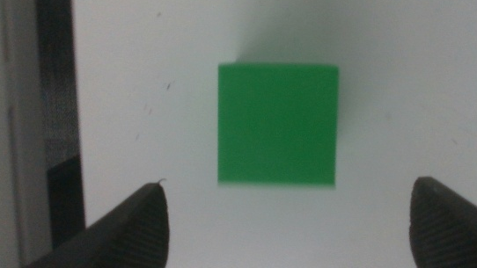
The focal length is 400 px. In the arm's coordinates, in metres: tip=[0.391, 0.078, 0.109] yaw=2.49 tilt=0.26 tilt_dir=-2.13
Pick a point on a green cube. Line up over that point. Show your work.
Green cube: pixel (277, 97)
Where the gripper would land: (290, 169)
Gap right in the image ≈ -0.004 m
Gap up in the image ≈ 0.030 m
Image right, in the arm's axes = (cos(yaw), sin(yaw)) = (cos(2.49), sin(2.49)) = (-0.795, 0.606)
Image up, in the arm's axes = (-sin(yaw), cos(yaw)) = (-0.606, -0.795)
Move = gap right × image right + gap up × image up = -0.004 × (-0.795, 0.606) + 0.030 × (-0.606, -0.795) = (-0.015, -0.026) m
Goal = tip + move = (0.391, 0.078) + (-0.015, -0.026) = (0.376, 0.052) m
Length of the move = √((-0.015)² + (-0.026)²) = 0.030 m
Lined up to begin with (within 0.02 m)? 0.030 ≥ 0.02, so no
